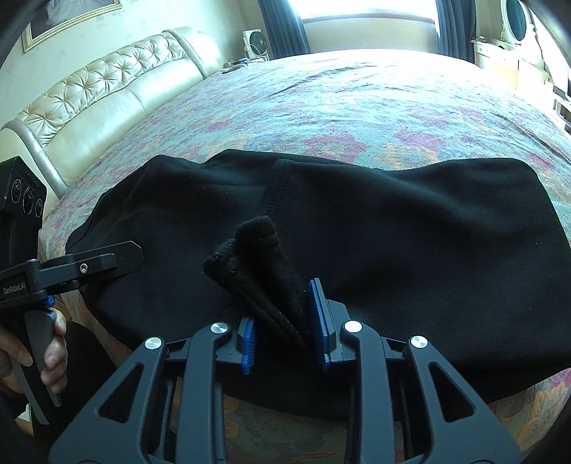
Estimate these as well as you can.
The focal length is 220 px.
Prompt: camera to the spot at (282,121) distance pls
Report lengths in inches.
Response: 14.4 in

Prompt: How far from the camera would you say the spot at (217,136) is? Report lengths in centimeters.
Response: 39.3 cm

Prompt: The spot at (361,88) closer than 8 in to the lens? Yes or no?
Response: no

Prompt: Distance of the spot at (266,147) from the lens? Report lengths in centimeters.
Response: 30.7 cm

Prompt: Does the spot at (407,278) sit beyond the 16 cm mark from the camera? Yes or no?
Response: no

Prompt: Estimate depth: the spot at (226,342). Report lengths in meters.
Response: 0.074 m

